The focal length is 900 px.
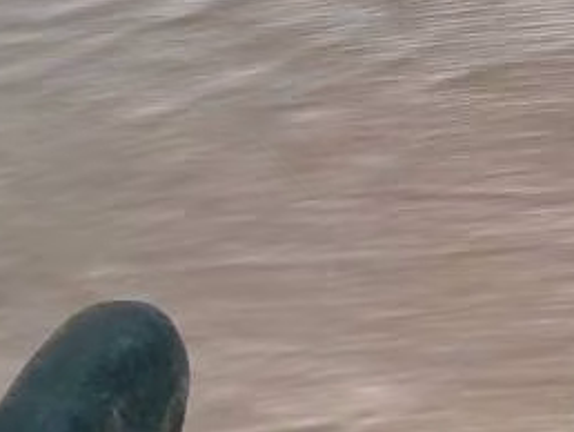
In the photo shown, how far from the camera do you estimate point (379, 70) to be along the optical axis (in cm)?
29.4

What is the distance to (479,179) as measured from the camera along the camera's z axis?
308 mm

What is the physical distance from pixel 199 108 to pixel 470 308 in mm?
122

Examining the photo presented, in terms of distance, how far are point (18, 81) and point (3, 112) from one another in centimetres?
1.3

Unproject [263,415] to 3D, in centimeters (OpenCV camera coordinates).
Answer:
(-0.9, 8.0, 35.6)

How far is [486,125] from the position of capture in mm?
300

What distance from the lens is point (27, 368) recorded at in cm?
8.0

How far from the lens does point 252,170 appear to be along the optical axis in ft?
1.024

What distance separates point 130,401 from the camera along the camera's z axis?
0.081 m

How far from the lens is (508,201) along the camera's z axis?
1.020 feet

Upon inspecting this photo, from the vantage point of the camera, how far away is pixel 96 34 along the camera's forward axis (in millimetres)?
297

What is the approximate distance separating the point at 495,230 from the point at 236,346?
106 mm

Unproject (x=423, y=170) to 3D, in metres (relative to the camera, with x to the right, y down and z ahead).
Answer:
(0.047, -0.015, 0.308)

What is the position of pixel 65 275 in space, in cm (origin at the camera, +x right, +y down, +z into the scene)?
(-8.2, 2.2, 33.6)

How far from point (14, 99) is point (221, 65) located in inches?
2.81

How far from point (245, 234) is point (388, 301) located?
58 mm

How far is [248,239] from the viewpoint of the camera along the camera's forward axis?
324 millimetres

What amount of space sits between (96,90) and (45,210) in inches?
1.99
